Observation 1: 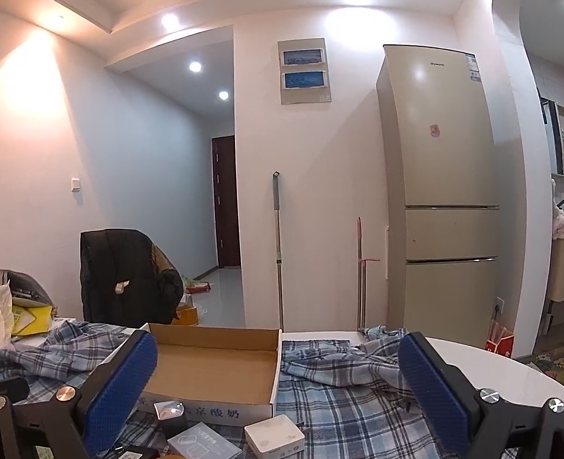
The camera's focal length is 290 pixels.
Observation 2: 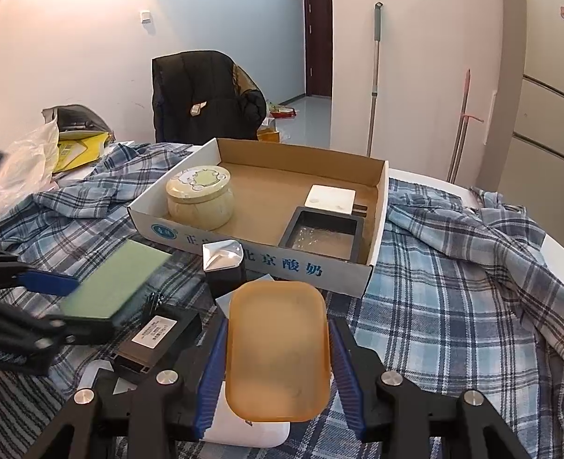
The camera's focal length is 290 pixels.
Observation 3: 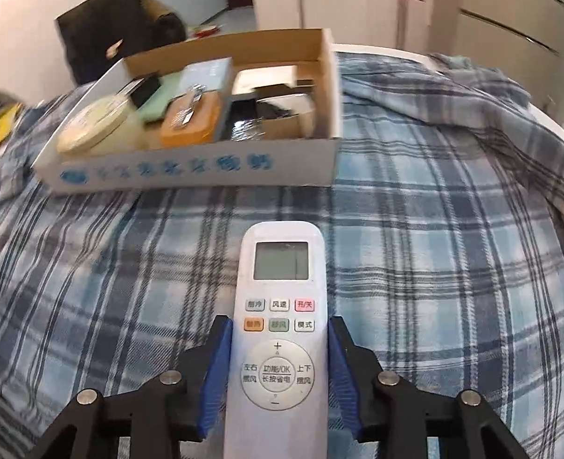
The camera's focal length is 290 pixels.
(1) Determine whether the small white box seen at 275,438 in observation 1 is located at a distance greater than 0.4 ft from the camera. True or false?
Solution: true
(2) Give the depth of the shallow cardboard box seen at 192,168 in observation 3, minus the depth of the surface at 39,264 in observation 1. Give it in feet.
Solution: -4.0 ft
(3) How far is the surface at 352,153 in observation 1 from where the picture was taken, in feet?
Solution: about 5.5 ft
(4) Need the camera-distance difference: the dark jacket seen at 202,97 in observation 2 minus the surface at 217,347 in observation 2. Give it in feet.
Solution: about 4.2 ft
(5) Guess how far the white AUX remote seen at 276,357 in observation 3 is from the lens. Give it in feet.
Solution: about 0.3 ft
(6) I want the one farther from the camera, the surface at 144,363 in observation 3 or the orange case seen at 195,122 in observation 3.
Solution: the orange case seen at 195,122 in observation 3
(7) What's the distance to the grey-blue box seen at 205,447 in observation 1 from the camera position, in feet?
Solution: about 0.7 ft
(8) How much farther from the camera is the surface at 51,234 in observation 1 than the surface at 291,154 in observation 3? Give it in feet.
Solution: 4.5 ft
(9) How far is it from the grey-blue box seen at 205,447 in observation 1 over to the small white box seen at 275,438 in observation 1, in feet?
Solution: about 0.2 ft
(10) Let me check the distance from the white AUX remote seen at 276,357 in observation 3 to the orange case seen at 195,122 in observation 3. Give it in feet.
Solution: about 0.5 ft
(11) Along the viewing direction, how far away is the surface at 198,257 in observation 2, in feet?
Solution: about 0.9 ft
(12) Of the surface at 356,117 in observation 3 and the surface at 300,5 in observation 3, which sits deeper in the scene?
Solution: the surface at 300,5 in observation 3
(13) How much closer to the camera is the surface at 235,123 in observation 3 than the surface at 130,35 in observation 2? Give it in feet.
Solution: 4.0 ft
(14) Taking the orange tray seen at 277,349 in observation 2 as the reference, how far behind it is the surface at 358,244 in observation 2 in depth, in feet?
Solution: about 0.4 ft
